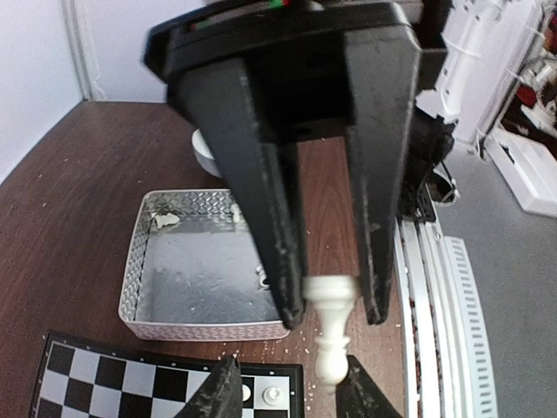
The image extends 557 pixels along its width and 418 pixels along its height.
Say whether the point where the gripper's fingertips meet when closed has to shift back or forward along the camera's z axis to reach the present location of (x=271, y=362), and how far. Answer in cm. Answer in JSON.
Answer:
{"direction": "forward", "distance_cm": 18.0}

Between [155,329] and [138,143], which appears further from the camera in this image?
[138,143]

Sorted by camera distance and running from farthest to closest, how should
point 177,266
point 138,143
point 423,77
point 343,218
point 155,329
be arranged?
point 138,143 → point 343,218 → point 177,266 → point 155,329 → point 423,77

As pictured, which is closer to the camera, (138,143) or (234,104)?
(234,104)

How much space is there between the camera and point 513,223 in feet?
1.489

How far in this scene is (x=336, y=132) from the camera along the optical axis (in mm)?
121

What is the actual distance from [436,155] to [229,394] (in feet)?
1.353

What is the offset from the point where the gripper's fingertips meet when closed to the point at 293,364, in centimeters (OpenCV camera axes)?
(0.6, 8.9, 16.8)

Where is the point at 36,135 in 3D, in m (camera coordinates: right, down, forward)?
(-0.560, -0.184, 0.474)

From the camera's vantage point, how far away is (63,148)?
0.448 metres

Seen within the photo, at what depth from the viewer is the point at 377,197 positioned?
68mm

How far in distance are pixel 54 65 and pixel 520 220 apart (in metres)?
1.069

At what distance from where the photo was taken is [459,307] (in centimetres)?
33.0

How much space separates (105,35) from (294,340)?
74.2 cm

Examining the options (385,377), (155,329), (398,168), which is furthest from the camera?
(385,377)

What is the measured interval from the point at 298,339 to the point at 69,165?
47.8 centimetres

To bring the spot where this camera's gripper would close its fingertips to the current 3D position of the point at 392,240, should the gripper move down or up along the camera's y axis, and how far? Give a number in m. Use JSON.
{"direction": "up", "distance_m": 0.047}

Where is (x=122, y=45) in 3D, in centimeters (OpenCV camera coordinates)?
(-38.6, -40.3, 53.3)

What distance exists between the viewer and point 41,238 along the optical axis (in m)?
0.321

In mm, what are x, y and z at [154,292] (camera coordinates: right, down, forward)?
(-149, 84, 302)

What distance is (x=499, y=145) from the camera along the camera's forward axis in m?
0.607

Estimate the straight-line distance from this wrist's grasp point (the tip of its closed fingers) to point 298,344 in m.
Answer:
0.212

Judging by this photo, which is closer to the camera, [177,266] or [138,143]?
[177,266]

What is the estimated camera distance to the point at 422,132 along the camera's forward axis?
0.370 metres

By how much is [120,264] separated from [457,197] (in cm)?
54.7

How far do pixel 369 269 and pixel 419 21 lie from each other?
3.08 inches

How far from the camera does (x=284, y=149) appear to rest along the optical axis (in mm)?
91
